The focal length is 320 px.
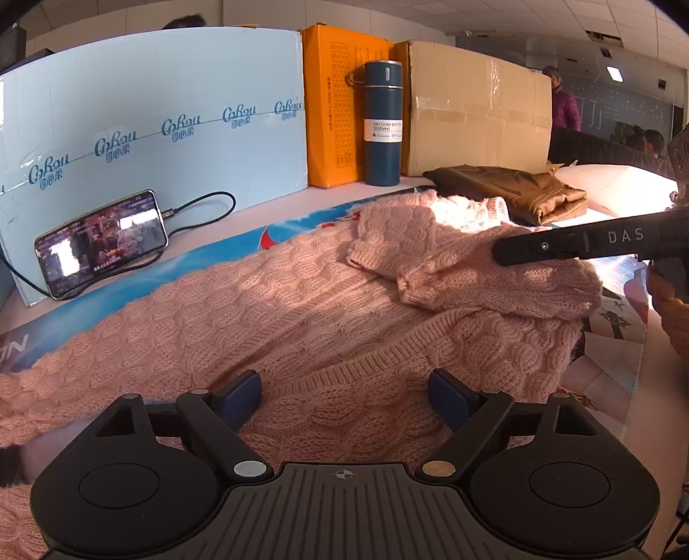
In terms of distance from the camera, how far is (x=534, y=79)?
51.8 centimetres

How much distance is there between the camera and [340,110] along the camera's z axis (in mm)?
460

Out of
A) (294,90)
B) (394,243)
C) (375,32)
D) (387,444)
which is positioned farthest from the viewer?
(375,32)

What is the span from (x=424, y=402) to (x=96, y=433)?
13.2 cm

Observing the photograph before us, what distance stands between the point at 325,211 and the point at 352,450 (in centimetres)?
33.1

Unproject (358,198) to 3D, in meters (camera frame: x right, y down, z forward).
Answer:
(0.017, -0.145, 0.461)

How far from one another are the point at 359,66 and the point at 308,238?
1.226 feet

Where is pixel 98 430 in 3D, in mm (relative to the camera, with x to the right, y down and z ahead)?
(-70, 38, 65)

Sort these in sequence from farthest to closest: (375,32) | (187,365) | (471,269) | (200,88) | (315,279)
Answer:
(375,32)
(200,88)
(315,279)
(471,269)
(187,365)

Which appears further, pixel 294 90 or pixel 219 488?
pixel 294 90

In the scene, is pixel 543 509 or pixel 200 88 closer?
pixel 543 509

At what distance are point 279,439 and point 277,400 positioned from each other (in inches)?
0.85

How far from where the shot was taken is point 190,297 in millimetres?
220

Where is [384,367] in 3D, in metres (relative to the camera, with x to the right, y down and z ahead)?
(0.019, 0.035, 0.157)

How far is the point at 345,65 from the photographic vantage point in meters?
0.43

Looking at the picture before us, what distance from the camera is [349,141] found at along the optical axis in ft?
1.65

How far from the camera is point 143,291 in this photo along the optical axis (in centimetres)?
25.2

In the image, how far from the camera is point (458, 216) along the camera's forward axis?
1.123 ft

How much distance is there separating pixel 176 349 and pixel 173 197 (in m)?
0.26

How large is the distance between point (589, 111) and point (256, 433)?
703.8 cm

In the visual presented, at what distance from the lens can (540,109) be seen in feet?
1.84

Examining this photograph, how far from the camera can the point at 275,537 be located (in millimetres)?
41

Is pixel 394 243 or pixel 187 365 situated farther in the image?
pixel 394 243
